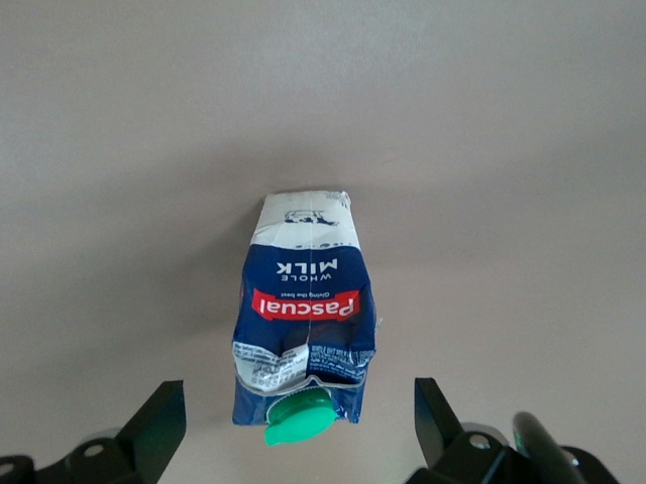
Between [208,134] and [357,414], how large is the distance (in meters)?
0.247

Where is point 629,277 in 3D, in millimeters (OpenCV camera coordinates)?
(323, 36, 411)

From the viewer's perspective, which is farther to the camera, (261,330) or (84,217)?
(84,217)

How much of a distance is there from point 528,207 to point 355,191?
169 millimetres

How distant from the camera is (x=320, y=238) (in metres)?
0.256

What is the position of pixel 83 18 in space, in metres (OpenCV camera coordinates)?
(-0.182, -0.169, 0.290)

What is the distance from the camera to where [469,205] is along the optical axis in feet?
1.205

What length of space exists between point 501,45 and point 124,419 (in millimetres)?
513

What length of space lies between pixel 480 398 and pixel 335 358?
1.160ft

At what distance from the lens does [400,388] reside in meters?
0.432

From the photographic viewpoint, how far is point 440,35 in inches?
12.46

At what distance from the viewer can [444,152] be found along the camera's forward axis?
1.144ft

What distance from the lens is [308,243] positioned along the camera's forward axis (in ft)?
0.821

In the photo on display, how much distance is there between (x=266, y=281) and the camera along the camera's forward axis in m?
0.213

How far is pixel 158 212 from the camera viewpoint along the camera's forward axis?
34.4 centimetres

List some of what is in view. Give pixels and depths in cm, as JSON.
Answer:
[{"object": "green cap", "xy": [300, 417], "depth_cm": 17.7}]

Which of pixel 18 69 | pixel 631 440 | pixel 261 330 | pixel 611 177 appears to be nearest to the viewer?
pixel 261 330

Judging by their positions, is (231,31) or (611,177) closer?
(231,31)
